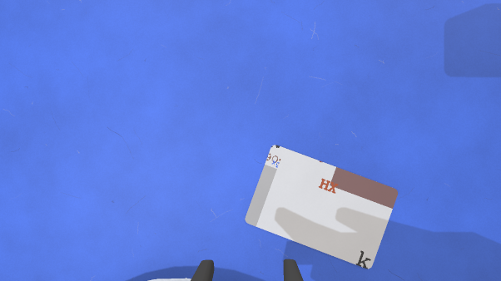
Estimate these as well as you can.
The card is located 7.3 cm from the end effector's fingertips.
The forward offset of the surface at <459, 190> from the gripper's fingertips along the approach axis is 6.1 cm.
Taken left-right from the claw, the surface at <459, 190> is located 13.0 cm to the right.
